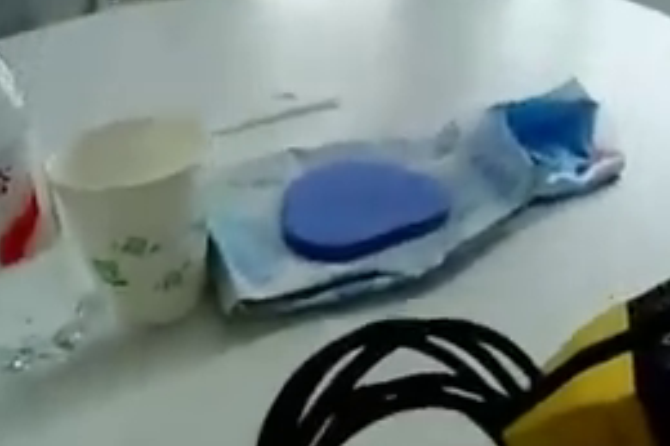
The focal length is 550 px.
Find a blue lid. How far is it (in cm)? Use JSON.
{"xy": [351, 207], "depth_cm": 31.3}
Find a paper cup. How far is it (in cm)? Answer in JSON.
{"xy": [137, 264], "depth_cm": 23.3}
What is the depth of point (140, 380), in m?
0.238
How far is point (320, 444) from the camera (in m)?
0.147
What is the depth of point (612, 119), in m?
0.408
